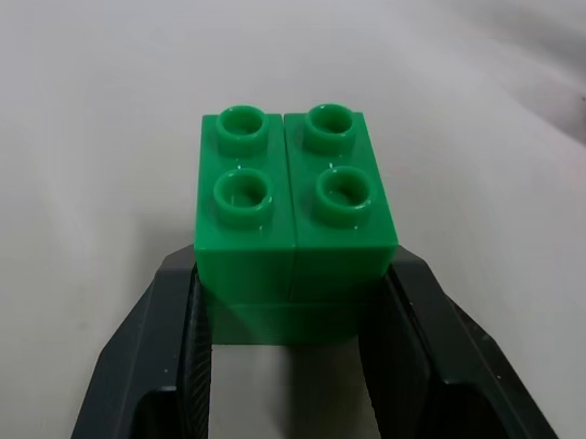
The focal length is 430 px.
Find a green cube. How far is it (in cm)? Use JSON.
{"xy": [245, 245], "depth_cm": 7.0}
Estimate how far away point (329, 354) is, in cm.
9.0
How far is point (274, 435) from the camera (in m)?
0.080
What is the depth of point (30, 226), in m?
0.110
